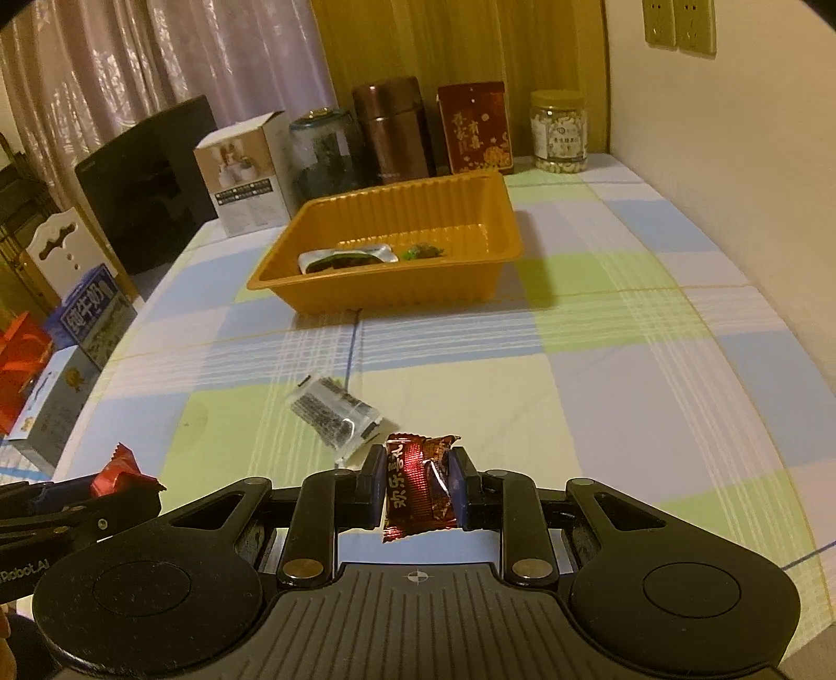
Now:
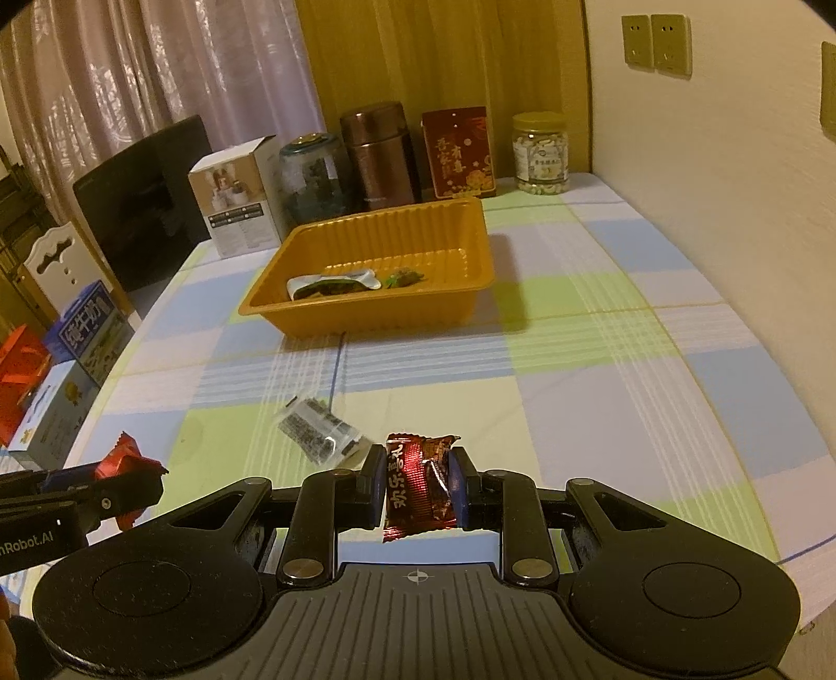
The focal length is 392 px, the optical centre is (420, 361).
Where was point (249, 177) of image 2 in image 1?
[258, 152]
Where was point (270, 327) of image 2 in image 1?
[280, 304]
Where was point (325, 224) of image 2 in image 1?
[337, 198]
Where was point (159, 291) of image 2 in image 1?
[162, 273]
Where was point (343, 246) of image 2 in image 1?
[356, 221]
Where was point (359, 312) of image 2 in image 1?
[377, 286]
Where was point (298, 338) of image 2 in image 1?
[310, 315]
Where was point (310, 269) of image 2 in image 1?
[322, 243]
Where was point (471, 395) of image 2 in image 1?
[499, 374]
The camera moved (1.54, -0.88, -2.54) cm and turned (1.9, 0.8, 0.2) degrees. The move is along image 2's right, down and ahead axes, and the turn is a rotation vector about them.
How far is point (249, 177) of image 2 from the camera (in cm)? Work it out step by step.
In image 1: (258, 152)
Lens distortion: too large to triangulate
Depth by eye ≈ 54.2 cm
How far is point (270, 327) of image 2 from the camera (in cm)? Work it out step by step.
In image 1: (280, 304)
Lens distortion: too large to triangulate
Depth by eye ≈ 46.7 cm
